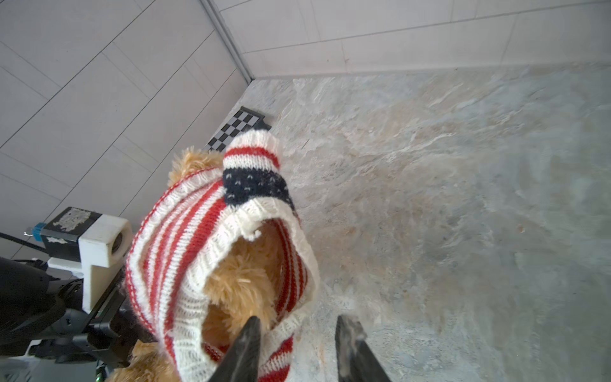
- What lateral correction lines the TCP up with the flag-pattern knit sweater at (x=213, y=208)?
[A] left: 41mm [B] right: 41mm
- [A] left: 41mm
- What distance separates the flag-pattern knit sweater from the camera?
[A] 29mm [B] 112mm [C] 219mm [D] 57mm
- [B] 112mm
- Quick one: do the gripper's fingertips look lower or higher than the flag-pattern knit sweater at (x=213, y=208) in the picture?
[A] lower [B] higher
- [A] lower
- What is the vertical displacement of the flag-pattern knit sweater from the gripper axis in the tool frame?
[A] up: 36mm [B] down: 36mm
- [A] up: 36mm
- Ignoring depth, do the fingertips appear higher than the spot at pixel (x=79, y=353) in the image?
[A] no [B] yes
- [B] yes
